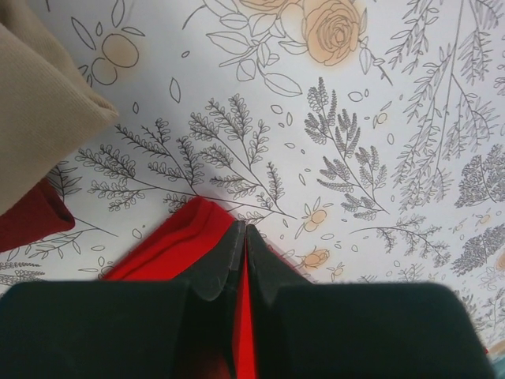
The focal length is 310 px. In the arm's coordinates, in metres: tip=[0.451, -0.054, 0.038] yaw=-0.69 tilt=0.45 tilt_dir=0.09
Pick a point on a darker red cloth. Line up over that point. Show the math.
Darker red cloth: at (39, 215)
Where the gripper would land: (230, 204)
Error right in the picture: about -0.079 m
Error up in the picture: about 0.027 m (measured parallel to the ground, though from here the point appears below the landing spot)
Picture right, in the arm's axes = (cos(yaw), sin(yaw)) = (cos(-0.69), sin(-0.69)) = (0.771, -0.637)
Picture up, in the arm's axes = (-sin(yaw), cos(yaw)) = (0.637, 0.771)
Move = error right * picture right + error up * picture up = -0.079 * (0.771, -0.637) + 0.027 * (0.637, 0.771) = (-0.044, 0.071) m
New position = tip + move = (0.451, -0.054) + (-0.044, 0.071) = (0.407, 0.017) m
Distance to move = sqrt((-0.044)^2 + 0.071^2) = 0.084 m
Lined up already (within 0.02 m)? 0.084 >= 0.02, so no
